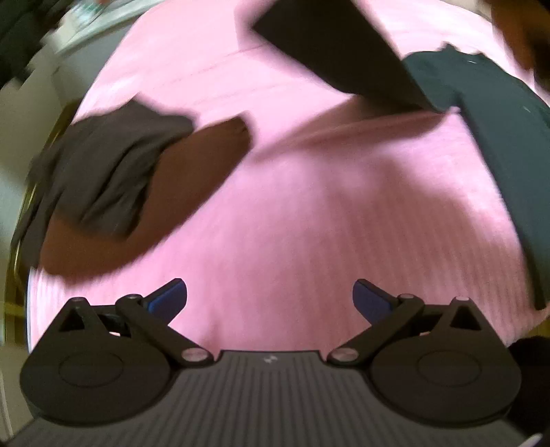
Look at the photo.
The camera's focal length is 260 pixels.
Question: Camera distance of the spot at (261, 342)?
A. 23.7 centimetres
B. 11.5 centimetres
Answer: A

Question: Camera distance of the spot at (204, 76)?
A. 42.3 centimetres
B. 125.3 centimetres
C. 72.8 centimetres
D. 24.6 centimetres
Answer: A

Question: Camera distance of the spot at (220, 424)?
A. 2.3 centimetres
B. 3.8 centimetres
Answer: B

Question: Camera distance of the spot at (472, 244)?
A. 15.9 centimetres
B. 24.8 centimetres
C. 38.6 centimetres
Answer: B

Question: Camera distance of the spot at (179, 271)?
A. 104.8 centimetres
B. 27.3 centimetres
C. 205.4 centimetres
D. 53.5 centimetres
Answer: B

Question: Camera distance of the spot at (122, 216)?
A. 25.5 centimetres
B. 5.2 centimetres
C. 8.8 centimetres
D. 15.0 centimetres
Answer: A

